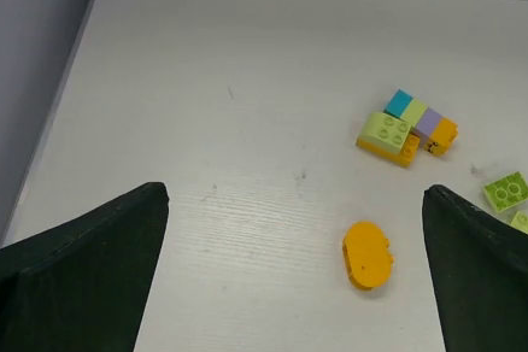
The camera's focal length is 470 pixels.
Operator: If you cropped rows off the bottom of the photo one at a time, which of the lime green brick near 504,193 or the orange lego near 368,258 would disappear first?
Robot: the orange lego
Operator: Which way in the image should the orange lego near 368,258 be dragged so it ends up nearer the lime green brick near 504,193, right or left?
Robot: right
Operator: If the orange lego near 368,258 were shoved sideways into the lime green brick near 504,193, which side of the orange lego near 368,258 would take the hit, left or right, as the camera sees it?
Robot: right
